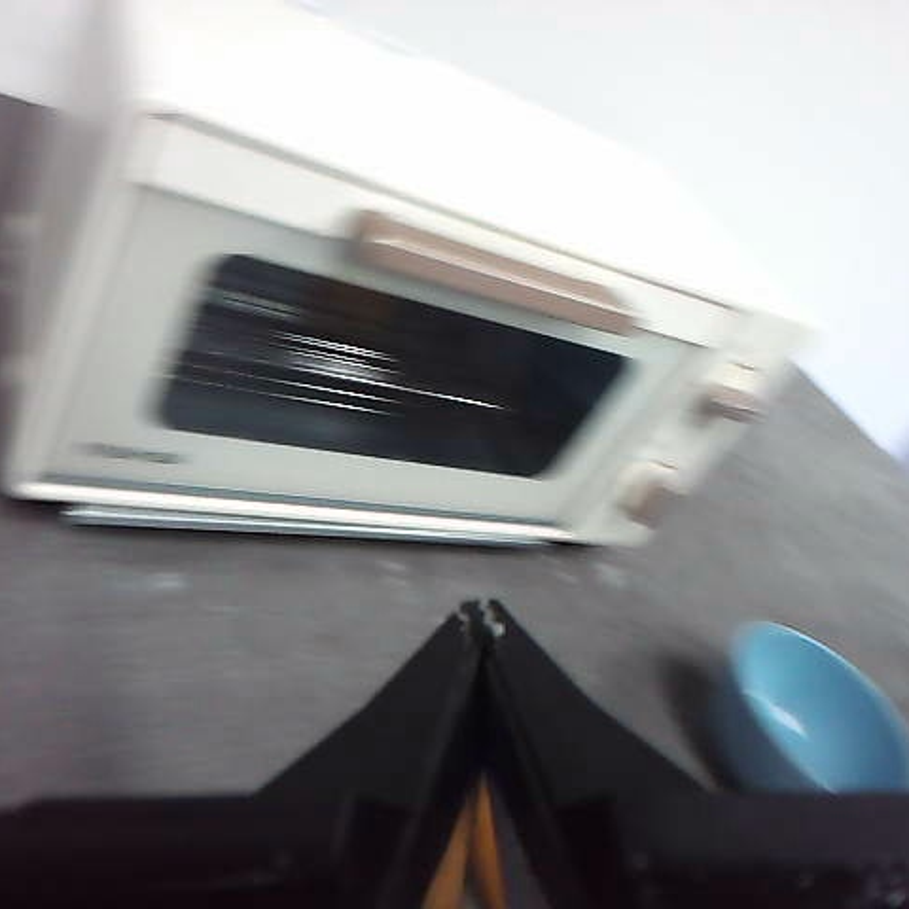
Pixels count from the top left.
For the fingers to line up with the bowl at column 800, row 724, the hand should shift 18.8 centimetres right.
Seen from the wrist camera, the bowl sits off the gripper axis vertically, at 25.7 centimetres down.
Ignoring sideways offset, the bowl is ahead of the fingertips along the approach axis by 31.7 centimetres.
